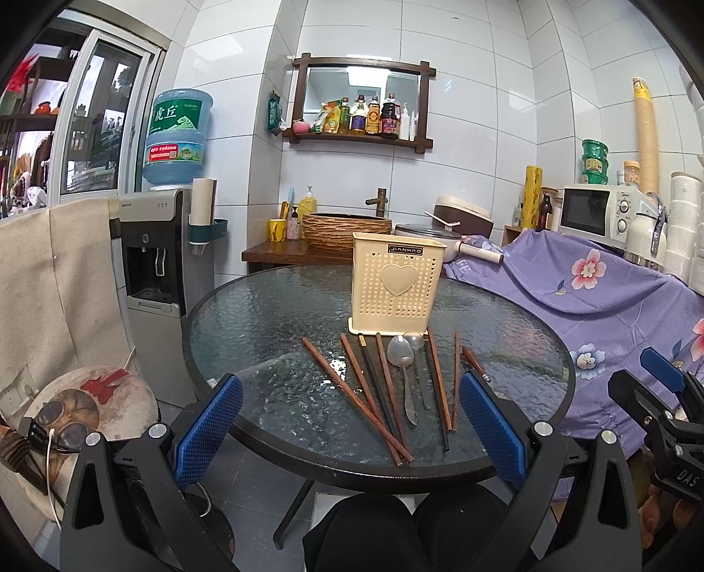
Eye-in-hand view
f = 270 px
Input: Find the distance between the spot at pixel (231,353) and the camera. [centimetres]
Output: ~34.9 cm
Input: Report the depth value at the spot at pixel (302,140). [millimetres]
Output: ~1261 mm
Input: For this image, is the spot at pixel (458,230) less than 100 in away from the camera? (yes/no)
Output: Yes
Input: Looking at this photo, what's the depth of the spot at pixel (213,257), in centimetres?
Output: ~106.8 cm
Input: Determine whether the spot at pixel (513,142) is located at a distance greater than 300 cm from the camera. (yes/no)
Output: No
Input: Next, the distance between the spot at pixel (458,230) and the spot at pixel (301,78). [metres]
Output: ~1.175 m
